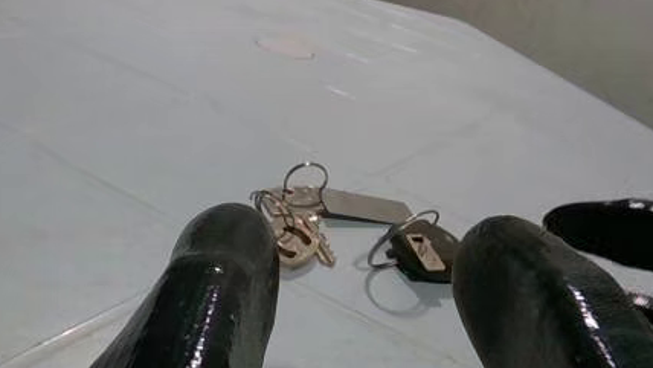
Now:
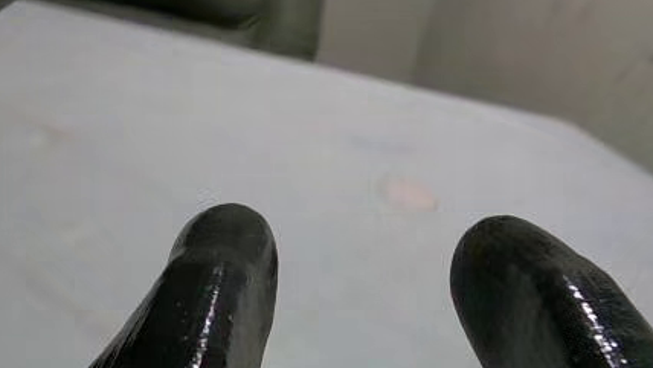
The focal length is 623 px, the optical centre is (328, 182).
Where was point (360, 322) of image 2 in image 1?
[218, 115]
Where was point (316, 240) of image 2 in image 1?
[187, 64]
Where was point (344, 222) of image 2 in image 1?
[217, 56]
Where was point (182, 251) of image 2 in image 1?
on the gripper
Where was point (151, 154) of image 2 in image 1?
out of view
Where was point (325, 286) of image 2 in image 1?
[189, 91]
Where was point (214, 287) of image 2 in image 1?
on the gripper
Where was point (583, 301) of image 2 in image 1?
on the gripper
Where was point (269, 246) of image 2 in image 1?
on the gripper
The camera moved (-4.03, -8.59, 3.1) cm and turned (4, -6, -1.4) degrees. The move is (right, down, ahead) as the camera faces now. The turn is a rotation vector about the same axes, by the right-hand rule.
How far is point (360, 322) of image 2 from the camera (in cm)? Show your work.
Same point in image 1: (218, 115)
Lens distortion: small
Without the rotation = (218, 115) rotated by (-4, 6, 1.4) degrees = (286, 158)
Shift in y = 158 − 322 = -164 px
Pixels from centre = 158 − 182 = -24 px
Depth = (focal length × move down − pixels from centre × move ahead) ÷ shift = (623 × (-8.59) − (-24) × 3.1) ÷ (-164) = (-5351.57 − (-74.4)) ÷ (-164) = -5277.17 ÷ (-164) = 32.2 cm
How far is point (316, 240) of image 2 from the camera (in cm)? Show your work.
Same point in image 1: (187, 64)
Lens distortion: small
Without the rotation = (187, 64) rotated by (-4, 6, 1.4) degrees = (258, 108)
Shift in y = 108 − 240 = -132 px
Pixels from centre = 108 − 182 = -74 px
Depth = (focal length × move down − pixels from centre × move ahead) ÷ shift = (623 × (-8.59) − (-74) × 3.1) ÷ (-132) = (-5351.57 − (-229.4)) ÷ (-132) = -5122.17 ÷ (-132) = 38.8 cm
